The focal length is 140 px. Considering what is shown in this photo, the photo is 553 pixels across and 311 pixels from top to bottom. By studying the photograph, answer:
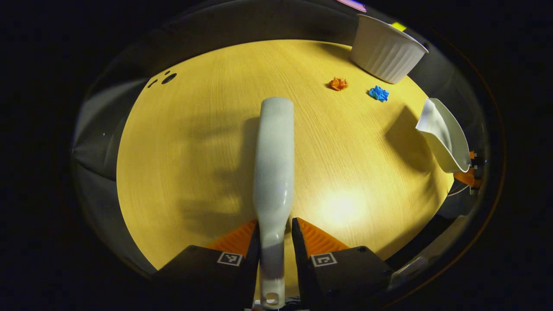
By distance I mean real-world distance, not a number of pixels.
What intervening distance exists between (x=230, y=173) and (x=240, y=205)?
4.4 cm

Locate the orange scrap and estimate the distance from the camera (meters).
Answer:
(338, 83), 0.200 meters

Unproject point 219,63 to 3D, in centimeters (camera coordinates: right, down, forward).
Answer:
(-13.6, -25.8, 23.6)

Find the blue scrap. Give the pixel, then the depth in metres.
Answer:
(379, 93), 0.205 metres

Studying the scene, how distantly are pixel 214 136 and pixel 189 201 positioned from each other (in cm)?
10.3

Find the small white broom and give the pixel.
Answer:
(274,164)

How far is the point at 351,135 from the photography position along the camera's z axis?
18.1cm

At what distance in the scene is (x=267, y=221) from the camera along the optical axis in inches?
3.88

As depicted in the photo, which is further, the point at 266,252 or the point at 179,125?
the point at 179,125

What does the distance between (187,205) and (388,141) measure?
330mm

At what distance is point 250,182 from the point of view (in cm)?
15.5

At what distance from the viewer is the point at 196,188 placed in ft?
0.492

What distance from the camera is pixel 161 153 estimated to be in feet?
0.538

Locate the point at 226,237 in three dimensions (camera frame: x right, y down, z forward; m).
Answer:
(-0.040, 0.074, 0.091)

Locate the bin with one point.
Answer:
[386,51]

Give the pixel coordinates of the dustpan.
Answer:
(445,134)

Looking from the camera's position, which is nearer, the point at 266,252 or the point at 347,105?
the point at 266,252

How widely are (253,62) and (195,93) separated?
0.486 ft

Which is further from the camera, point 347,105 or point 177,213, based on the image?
point 347,105

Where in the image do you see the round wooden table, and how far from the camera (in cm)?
[194,142], 16.9 cm

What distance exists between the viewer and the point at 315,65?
0.788 ft

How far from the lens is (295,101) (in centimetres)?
19.5

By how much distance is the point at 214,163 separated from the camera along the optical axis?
0.527 feet
